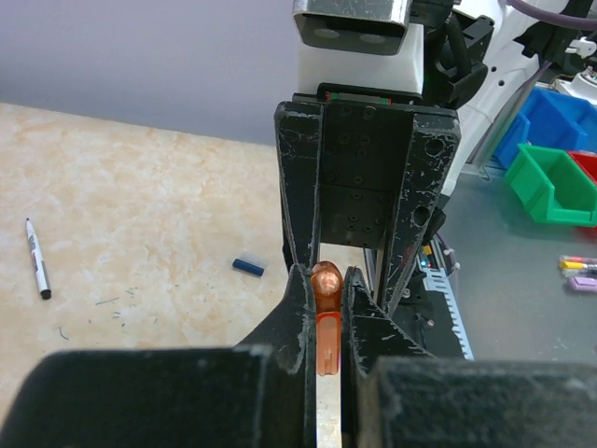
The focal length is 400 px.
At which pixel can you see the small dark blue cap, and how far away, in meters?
(247, 267), 0.552 meters

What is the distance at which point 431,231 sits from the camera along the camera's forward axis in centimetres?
51.8

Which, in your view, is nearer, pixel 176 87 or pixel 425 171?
pixel 425 171

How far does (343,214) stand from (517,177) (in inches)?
28.85

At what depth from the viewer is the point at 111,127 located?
728 mm

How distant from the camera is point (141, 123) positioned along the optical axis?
0.820 metres

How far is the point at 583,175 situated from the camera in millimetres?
760

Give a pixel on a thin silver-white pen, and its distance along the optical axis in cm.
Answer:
[38,259], 50.4 cm

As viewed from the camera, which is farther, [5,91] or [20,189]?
[5,91]

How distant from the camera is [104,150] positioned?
0.678 metres

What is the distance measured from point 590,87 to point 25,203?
1449 millimetres

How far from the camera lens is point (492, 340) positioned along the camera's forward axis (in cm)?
53.9

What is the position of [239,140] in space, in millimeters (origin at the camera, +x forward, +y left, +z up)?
(842, 120, 172)

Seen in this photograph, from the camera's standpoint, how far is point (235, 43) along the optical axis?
0.709 m

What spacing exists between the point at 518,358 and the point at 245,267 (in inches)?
15.40

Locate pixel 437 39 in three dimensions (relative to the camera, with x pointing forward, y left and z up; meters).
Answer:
(0.258, -0.092, 0.122)

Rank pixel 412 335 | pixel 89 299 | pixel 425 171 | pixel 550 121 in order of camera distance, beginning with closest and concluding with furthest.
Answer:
1. pixel 425 171
2. pixel 89 299
3. pixel 412 335
4. pixel 550 121

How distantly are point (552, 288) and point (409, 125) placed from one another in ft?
1.989

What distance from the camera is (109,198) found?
1.987ft
